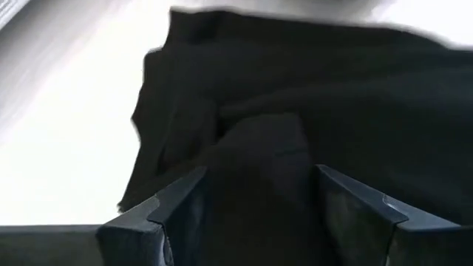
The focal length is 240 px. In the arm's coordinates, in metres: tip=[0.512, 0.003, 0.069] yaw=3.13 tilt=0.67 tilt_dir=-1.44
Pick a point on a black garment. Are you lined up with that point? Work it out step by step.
Black garment: pixel (259, 156)
Spot straight below the gripper: (260, 177)
Gap right in the image ≈ -0.001 m
Gap up in the image ≈ 0.009 m
Image right, in the arm's axes = (cos(yaw), sin(yaw)) = (cos(3.13), sin(3.13)) = (-1.000, 0.012)
Image up, in the arm's axes = (-sin(yaw), cos(yaw)) = (-0.012, -1.000)
Move = gap right × image right + gap up × image up = -0.001 × (-1.000, 0.012) + 0.009 × (-0.012, -1.000) = (0.001, -0.009) m
New position = tip + move = (0.512, 0.003) + (0.001, -0.009) = (0.513, -0.006) m
Distance to move = √(0.001² + (-0.009)²) = 0.009 m
Lined up (within 0.02 m)? 0.009 < 0.02, so yes
